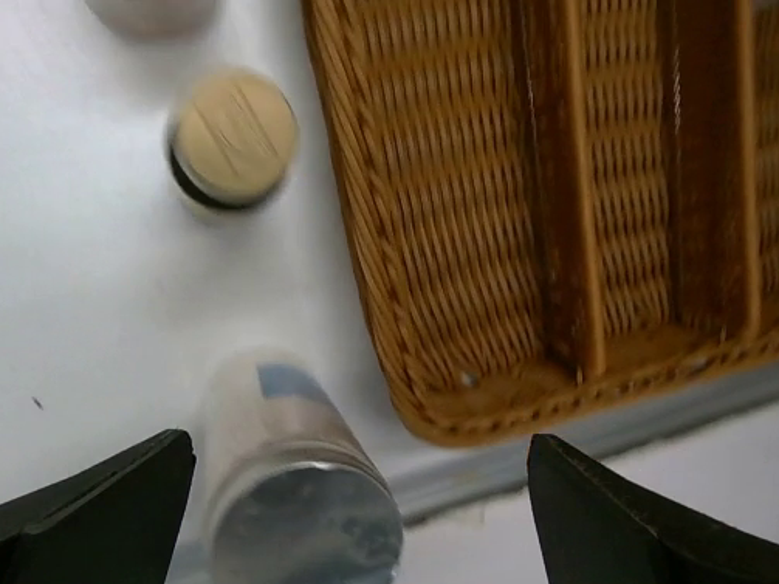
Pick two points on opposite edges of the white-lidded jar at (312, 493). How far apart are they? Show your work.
True size ≈ 5.3 cm
Opposite edges: (206, 493), (389, 493)
Size in pixels = 389 − 206 = 183 px
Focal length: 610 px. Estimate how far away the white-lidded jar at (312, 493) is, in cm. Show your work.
Distance from the camera = focal length × true size / size in pixels = 610 × 5.3 / 183 = 17.7 cm
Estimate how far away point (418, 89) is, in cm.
28.7
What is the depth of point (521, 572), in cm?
38.2
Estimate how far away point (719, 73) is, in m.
0.285
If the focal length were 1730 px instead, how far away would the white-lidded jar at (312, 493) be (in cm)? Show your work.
Distance from the camera = focal length × true size / size in pixels = 1730 × 5.3 / 183 = 50.1 cm
